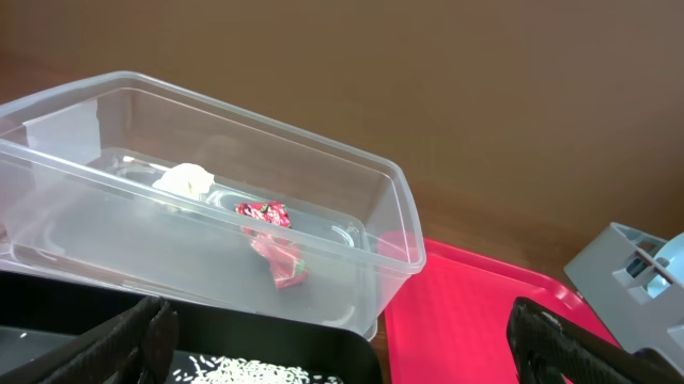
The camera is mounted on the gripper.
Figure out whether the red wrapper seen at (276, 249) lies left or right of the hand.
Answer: left
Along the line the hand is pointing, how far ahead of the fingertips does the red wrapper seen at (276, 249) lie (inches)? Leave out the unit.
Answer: 5.0
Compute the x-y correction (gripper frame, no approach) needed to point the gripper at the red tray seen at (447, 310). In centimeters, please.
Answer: 11.3 to the right / 20.7 down
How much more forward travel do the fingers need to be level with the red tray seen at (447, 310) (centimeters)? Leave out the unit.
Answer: 20.9
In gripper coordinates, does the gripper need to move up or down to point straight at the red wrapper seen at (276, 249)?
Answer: down
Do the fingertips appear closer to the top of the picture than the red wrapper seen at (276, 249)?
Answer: no
